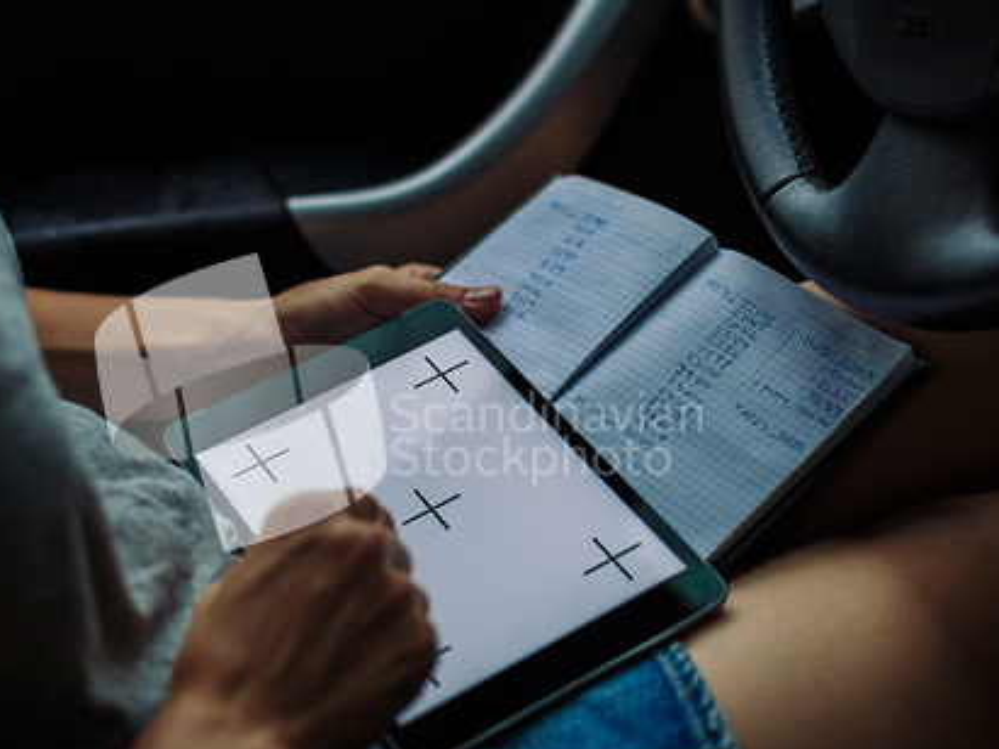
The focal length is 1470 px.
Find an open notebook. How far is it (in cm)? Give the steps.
Location: (676, 353)
Endpoints: (487, 237), (827, 451)
Size in pixels = sqrt((827 - 487)^2 + (451 - 237)^2) = 402 px
Actual size: about 22.4 cm
Distance = focal length * actual size / size in pixels = 1470 * 22.4 / 402 = 81.9 cm
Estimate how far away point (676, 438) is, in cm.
79.2
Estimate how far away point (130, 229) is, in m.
1.058
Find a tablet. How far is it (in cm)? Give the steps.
Location: (460, 516)
Endpoints: (271, 380), (635, 652)
Size in pixels = sqrt((635 - 271)^2 + (652 - 380)^2) = 454 px
Actual size: about 23.1 cm
Distance = focal length * actual size / size in pixels = 1470 * 23.1 / 454 = 74.8 cm
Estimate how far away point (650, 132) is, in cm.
115.0
